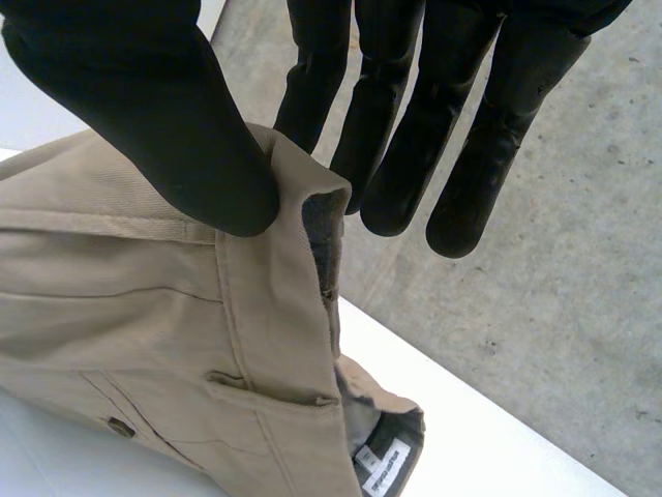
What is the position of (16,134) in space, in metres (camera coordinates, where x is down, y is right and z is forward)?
(-0.186, -0.523, 0.677)

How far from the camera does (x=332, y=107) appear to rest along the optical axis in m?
0.752

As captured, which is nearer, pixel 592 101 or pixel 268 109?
pixel 592 101

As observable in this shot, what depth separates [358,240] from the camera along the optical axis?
28.99 inches

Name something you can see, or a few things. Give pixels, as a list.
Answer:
- tan shorts (124, 321)

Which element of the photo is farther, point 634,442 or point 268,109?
point 268,109

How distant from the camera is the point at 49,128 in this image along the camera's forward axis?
71.1 centimetres

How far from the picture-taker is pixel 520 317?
615 mm

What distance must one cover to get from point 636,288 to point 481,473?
330 mm

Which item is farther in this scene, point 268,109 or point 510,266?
point 268,109

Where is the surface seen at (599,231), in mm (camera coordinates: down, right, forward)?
(-19, 382, 567)

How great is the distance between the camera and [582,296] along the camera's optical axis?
0.578 metres

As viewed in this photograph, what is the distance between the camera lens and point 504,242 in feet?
2.048

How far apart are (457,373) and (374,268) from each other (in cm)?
21.8

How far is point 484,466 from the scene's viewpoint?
18.48 inches

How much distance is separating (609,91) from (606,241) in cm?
20.8

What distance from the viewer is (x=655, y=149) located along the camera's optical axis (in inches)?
21.15

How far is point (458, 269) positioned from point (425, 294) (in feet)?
0.225
